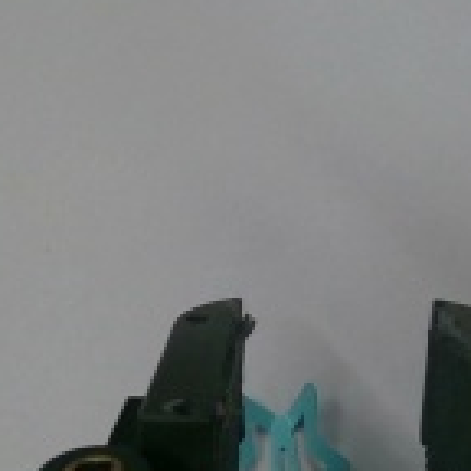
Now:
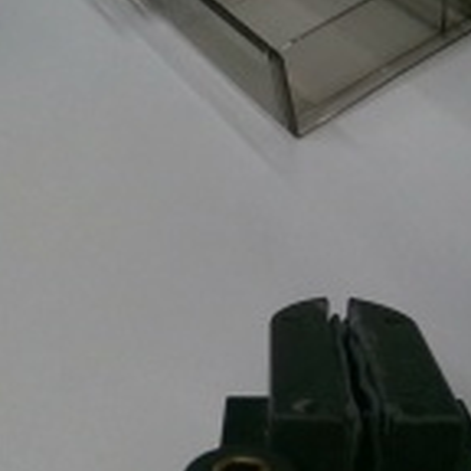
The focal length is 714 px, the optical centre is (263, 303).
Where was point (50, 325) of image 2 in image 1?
out of view
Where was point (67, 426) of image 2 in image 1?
[6, 226]
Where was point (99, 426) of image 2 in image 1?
[41, 223]
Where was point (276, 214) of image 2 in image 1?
[224, 14]
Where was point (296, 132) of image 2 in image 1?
out of view
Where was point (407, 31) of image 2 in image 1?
out of view
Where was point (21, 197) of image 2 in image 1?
out of view
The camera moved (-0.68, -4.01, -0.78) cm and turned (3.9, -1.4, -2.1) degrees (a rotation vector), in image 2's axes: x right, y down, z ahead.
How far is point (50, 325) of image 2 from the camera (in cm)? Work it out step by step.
In image 1: out of view, so can't triangulate
Depth ~ 19.8 cm
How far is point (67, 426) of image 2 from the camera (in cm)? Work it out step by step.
In image 1: (6, 226)
Lens distortion: small
With the camera's turn undone = (6, 226) rotated by (-3.9, 1.4, 2.1) degrees = (29, 266)
Shift in y = 266 - 426 = -160 px
Pixels from centre = 266 - 303 = -37 px
Depth = (focal length * move down - pixels from centre * move ahead) / shift = (714 * (-4.01) - (-37) * (-0.78)) / (-160) = (-2863.14 - 28.86) / (-160) = -2892 / (-160) = 18.1 cm
